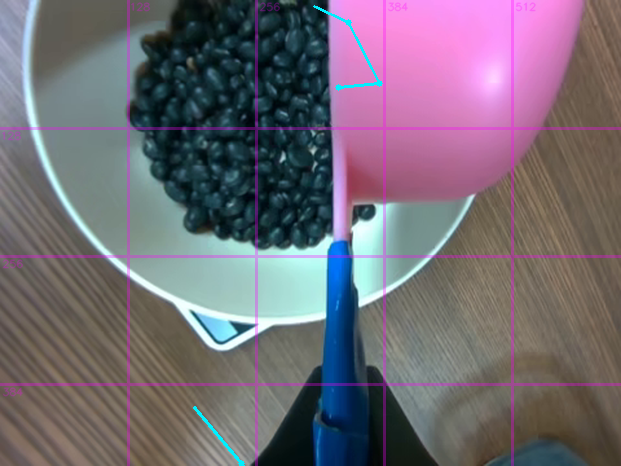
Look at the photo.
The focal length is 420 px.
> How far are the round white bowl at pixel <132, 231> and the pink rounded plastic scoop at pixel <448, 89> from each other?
The vector from the round white bowl at pixel <132, 231> to the pink rounded plastic scoop at pixel <448, 89> has a length of 14.2cm.
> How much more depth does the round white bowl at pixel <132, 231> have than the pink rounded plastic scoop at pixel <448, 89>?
From the camera, the round white bowl at pixel <132, 231> is more distant than the pink rounded plastic scoop at pixel <448, 89> by 9.9cm.
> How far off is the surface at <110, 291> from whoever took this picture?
The surface at <110, 291> sits 28.3cm from the camera.
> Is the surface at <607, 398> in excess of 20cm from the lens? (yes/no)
Yes.
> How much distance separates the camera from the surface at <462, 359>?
Measured from the camera, the surface at <462, 359> is 28.9cm away.
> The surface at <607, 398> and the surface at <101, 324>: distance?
The distance of the surface at <607, 398> from the surface at <101, 324> is about 36.6cm.
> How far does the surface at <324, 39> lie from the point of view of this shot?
In camera coordinates, the surface at <324, 39> has a depth of 19.5cm.
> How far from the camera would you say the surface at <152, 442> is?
From the viewpoint of this photo, the surface at <152, 442> is 31.0cm away.
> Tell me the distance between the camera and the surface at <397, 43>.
The z-distance from the camera to the surface at <397, 43> is 7.5cm.
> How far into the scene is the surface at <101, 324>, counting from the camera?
Seen from the camera, the surface at <101, 324> lies at a depth of 28.9cm.
